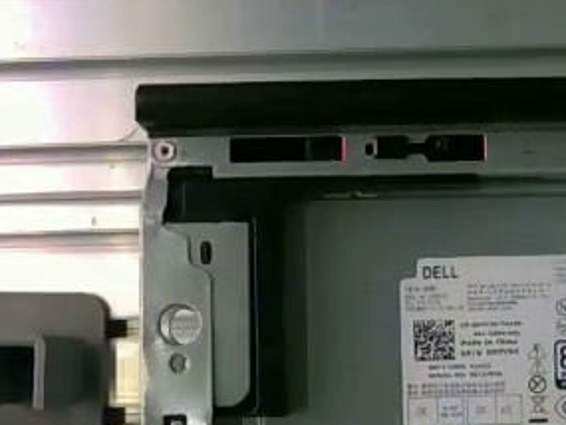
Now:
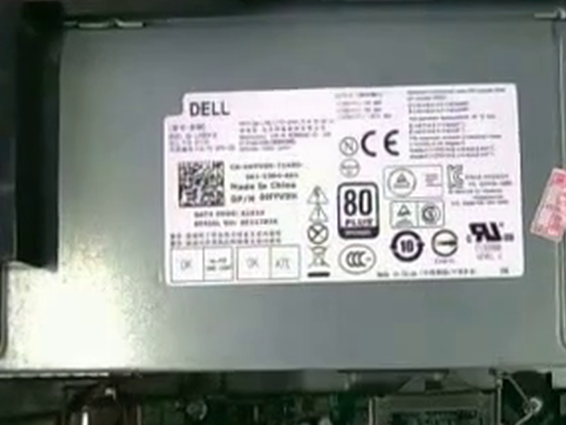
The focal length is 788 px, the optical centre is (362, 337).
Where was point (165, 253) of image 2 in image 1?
[403, 401]
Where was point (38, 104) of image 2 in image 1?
[290, 269]
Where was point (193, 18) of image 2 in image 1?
[425, 192]
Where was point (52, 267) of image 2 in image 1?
[302, 412]
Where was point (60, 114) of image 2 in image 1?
[307, 276]
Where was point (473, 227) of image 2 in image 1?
out of view
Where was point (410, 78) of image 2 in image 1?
out of view
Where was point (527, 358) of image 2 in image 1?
out of view
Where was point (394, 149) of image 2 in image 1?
out of view
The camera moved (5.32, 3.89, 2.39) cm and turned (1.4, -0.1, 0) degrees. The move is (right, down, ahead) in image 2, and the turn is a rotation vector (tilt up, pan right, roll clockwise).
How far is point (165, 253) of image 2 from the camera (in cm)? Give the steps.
In image 1: (403, 401)
Lens distortion: small
Without the rotation = (403, 401) rotated by (-1.4, 0.1, 0) degrees = (404, 420)
Parallax in x = 404 − 165 = 239 px
Pixels from centre = 404 − 362 = 42 px
Depth = (focal length × move right − pixels from centre × move ahead) ÷ parallax = (788 × 5.32 − 42 × 2.39) ÷ 239 = (4192.16 − 100.38) ÷ 239 = 4091.78 ÷ 239 = 17.1 cm
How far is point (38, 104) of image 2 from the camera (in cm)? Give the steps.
In image 1: (290, 269)
Lens distortion: small
Without the rotation = (290, 269) rotated by (-1.4, 0.1, 0) degrees = (292, 288)
Parallax in x = 292 − 38 = 254 px
Pixels from centre = 292 − 362 = -70 px
Depth = (focal length × move right − pixels from centre × move ahead) ÷ parallax = (788 × 5.32 − (-70) × 2.39) ÷ 254 = (4192.16 − (-167.3)) ÷ 254 = 4359.46 ÷ 254 = 17.2 cm
